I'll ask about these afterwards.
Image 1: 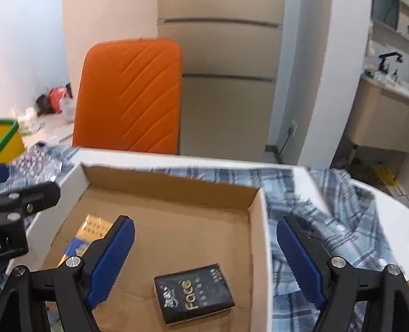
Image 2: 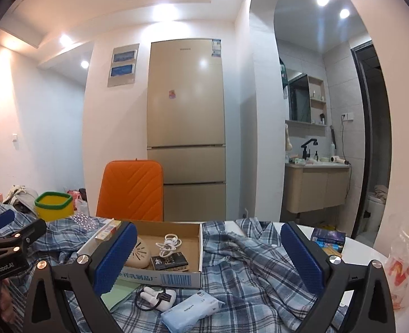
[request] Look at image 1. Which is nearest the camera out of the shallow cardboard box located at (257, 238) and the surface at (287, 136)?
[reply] The shallow cardboard box located at (257, 238)
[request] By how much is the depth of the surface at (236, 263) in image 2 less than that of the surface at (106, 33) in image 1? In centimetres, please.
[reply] 84.9 cm
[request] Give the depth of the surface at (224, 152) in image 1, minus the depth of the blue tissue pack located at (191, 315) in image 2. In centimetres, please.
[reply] 93.4 cm
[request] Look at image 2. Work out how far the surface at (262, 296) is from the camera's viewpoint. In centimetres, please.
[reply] 20.3 cm
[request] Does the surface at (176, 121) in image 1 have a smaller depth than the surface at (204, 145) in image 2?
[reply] Yes
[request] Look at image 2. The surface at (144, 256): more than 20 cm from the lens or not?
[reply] Yes
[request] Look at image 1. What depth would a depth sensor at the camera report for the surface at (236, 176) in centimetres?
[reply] 32.2 cm
